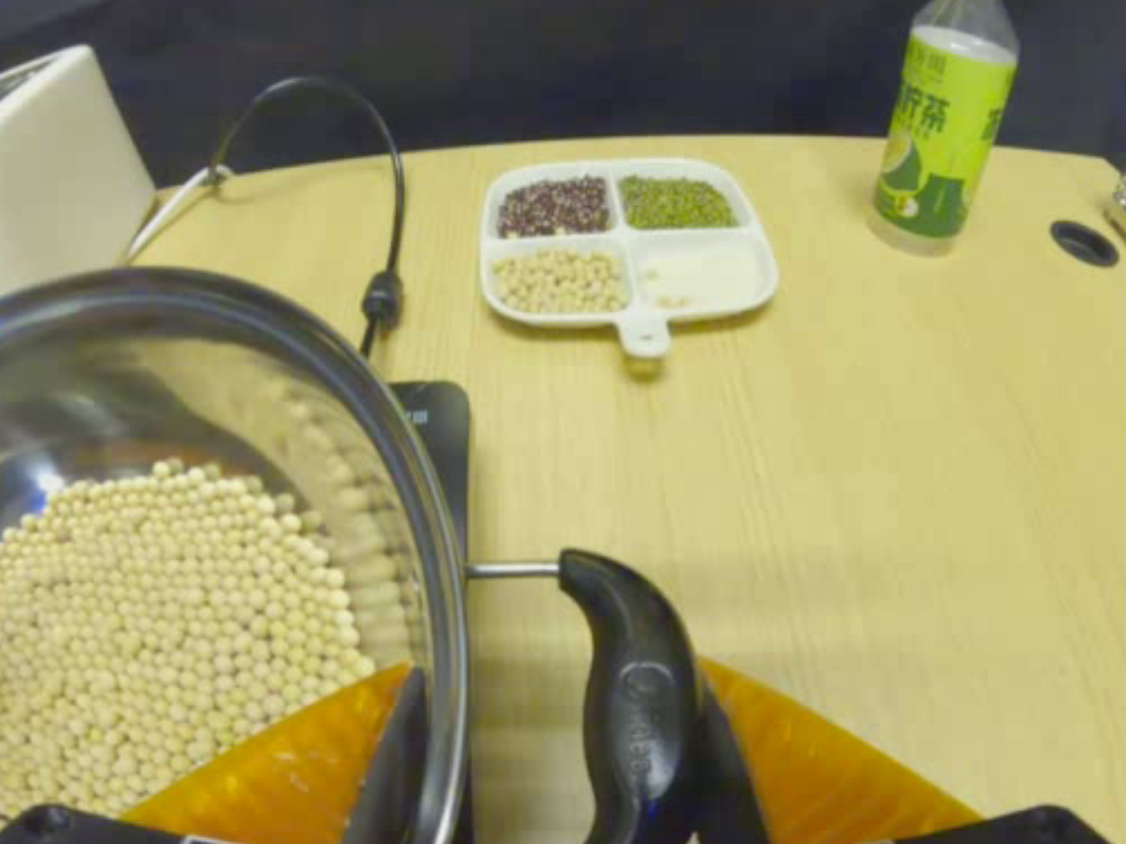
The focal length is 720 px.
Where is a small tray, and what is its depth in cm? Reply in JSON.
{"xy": [655, 246], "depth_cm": 38.2}
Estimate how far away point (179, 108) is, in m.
0.501
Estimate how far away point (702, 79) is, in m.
0.546
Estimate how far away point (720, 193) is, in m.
0.420
